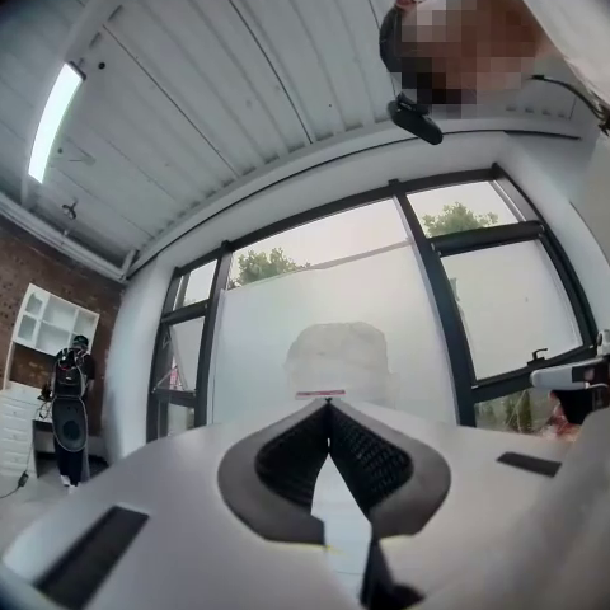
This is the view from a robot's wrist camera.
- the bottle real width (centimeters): 14.8
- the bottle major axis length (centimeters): 25.1
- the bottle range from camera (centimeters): 41.1
